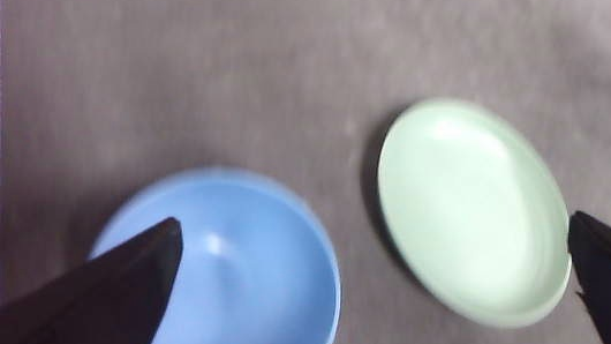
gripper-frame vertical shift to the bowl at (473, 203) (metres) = down: 0.178
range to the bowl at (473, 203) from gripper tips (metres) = 0.363
